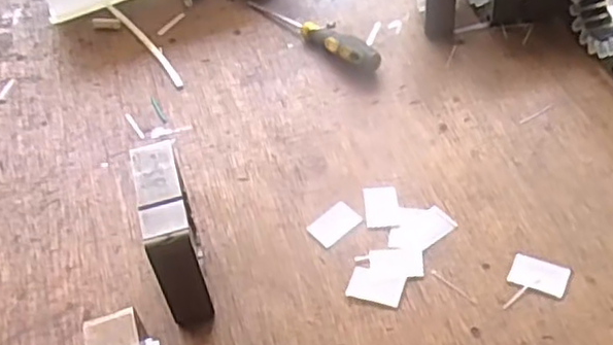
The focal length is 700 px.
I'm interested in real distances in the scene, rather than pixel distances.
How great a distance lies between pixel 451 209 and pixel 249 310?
138mm

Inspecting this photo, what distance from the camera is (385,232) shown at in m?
0.42

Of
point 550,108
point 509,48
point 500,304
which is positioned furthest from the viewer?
point 509,48

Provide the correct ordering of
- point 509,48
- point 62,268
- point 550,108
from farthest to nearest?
point 509,48, point 550,108, point 62,268

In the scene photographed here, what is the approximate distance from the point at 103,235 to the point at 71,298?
4.6 centimetres

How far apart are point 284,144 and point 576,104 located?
0.20 m

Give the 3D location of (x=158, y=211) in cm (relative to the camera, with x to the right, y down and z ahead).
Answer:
(-7.4, 1.9, 34.9)

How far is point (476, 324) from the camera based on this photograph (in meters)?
0.38

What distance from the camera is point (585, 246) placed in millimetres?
402

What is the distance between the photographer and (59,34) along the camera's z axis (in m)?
0.58

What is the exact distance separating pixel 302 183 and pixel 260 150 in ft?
0.14

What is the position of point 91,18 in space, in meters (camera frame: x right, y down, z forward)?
(-0.183, -0.131, 0.591)

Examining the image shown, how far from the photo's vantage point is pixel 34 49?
573mm

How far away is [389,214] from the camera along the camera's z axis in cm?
42.7

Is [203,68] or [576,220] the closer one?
[576,220]

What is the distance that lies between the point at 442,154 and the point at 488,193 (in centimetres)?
4.2

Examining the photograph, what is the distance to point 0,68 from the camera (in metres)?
0.56

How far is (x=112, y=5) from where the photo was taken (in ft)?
1.96

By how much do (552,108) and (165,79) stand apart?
0.28 metres

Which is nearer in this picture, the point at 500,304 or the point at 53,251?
the point at 500,304

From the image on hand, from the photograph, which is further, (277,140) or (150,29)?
(150,29)

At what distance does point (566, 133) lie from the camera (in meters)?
0.46

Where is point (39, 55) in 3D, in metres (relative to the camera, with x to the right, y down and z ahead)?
(-0.217, -0.096, 0.568)
